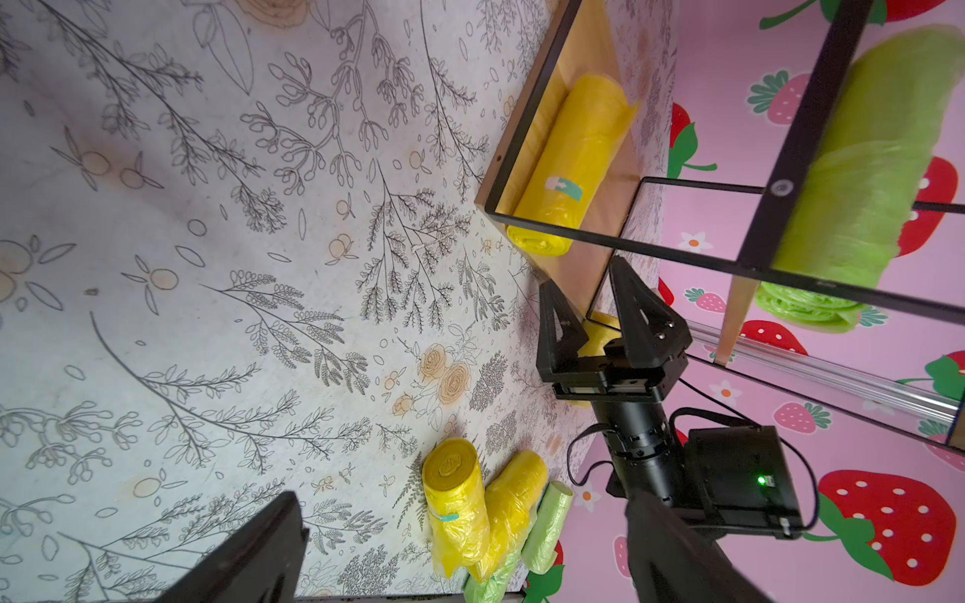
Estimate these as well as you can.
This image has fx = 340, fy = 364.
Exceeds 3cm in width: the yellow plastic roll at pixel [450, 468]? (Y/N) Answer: Y
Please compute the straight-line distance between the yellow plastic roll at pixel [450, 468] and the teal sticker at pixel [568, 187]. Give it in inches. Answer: Around 9.1in.
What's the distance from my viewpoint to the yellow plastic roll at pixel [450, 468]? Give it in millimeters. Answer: I'd estimate 284mm.
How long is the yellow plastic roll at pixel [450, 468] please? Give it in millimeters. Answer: My estimate is 118mm.
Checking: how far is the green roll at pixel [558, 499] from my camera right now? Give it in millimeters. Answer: Its depth is about 581mm.
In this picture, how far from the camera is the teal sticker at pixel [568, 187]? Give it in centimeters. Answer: 25.1cm or so.
